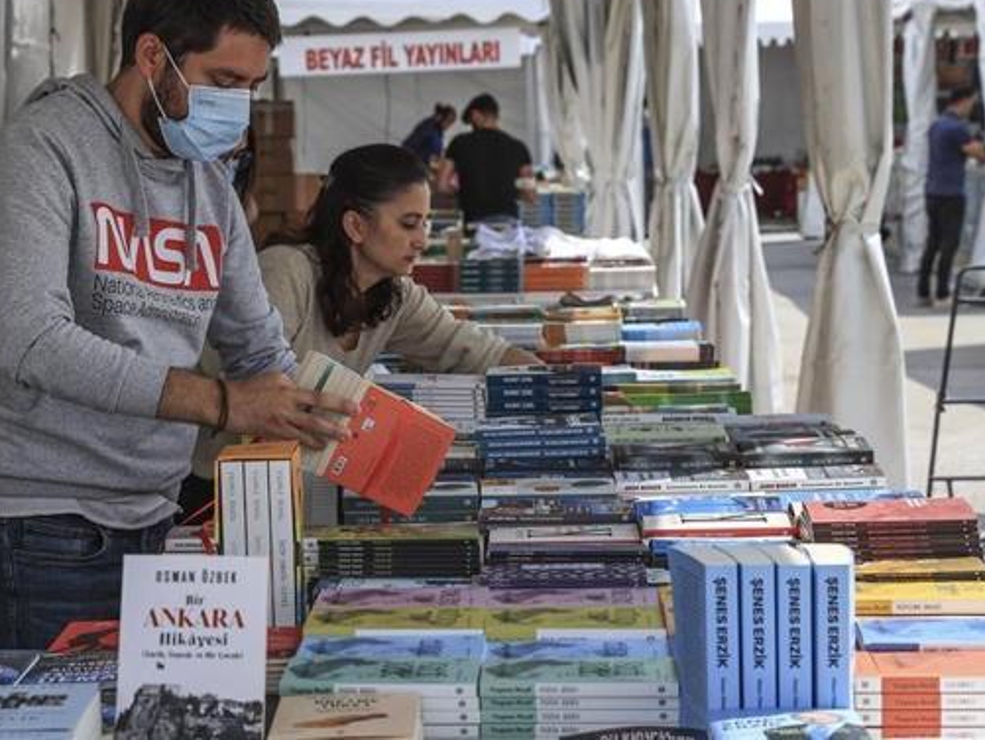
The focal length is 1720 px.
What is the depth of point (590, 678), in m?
2.10
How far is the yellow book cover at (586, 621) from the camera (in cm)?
233.0
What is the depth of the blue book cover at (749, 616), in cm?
196.4
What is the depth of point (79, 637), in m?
2.38
